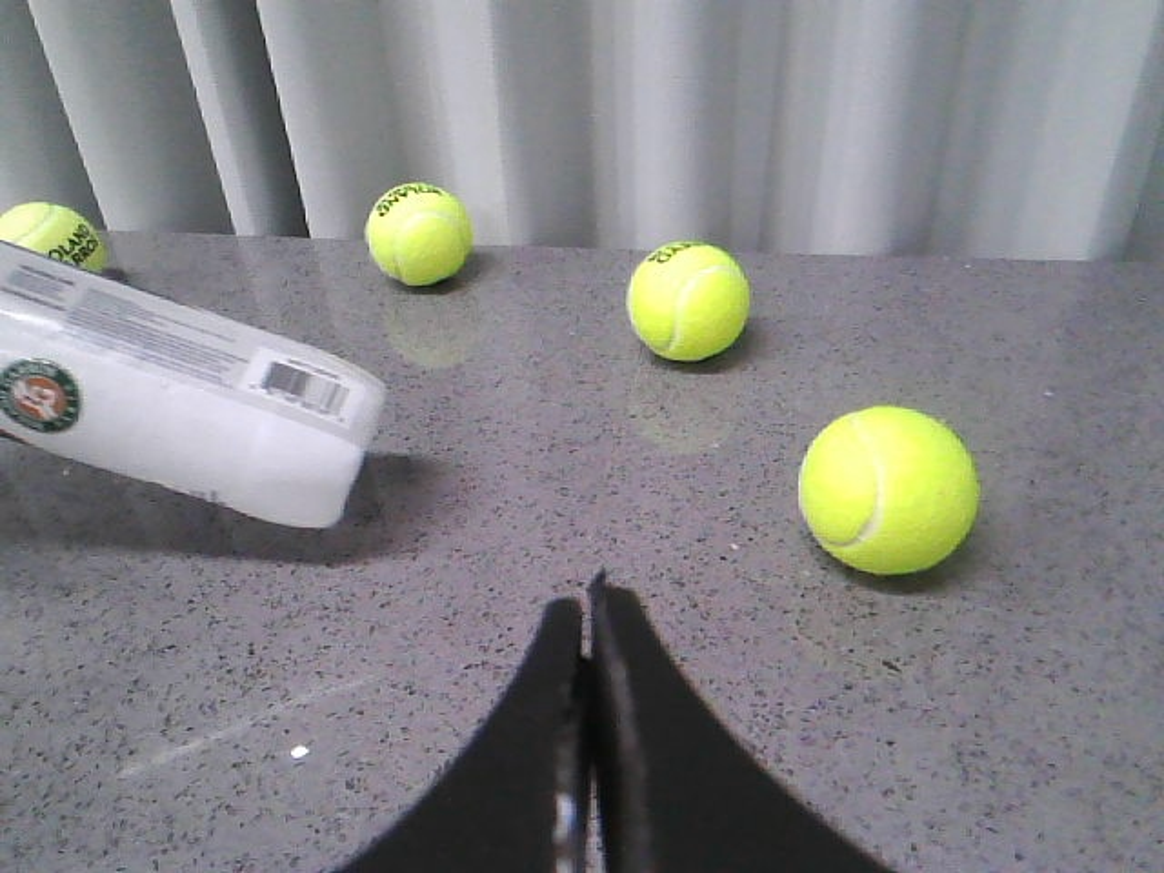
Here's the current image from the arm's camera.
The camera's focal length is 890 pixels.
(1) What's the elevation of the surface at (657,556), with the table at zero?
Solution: 0.0 centimeters
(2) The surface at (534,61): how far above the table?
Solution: 12.7 centimeters
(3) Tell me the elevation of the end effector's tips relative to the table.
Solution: 17.5 centimeters
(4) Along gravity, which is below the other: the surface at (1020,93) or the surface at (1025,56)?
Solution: the surface at (1020,93)
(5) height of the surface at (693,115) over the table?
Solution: 9.0 centimeters
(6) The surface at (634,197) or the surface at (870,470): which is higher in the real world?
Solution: the surface at (870,470)
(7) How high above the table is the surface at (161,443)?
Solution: 7.2 centimeters
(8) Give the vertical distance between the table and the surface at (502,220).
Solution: 1.9 centimeters
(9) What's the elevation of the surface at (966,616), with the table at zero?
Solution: 0.0 centimeters
